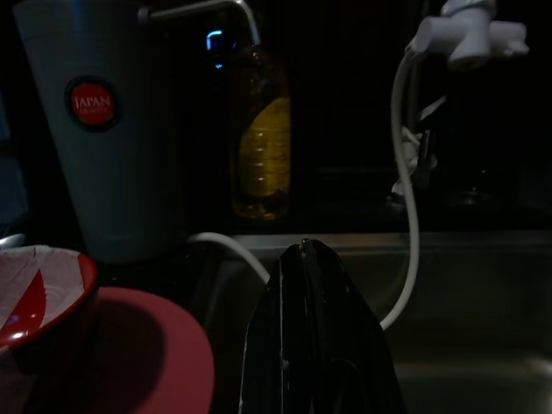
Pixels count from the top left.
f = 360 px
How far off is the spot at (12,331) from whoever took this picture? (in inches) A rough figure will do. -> I'd say 9 inches.
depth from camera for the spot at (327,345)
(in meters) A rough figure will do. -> Roughly 0.07 meters.
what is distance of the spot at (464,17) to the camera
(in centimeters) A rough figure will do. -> About 28 centimeters from the camera.
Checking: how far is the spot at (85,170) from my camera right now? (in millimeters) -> 319 millimeters.
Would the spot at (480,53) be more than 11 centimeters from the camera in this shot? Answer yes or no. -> yes
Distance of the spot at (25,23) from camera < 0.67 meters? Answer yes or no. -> yes
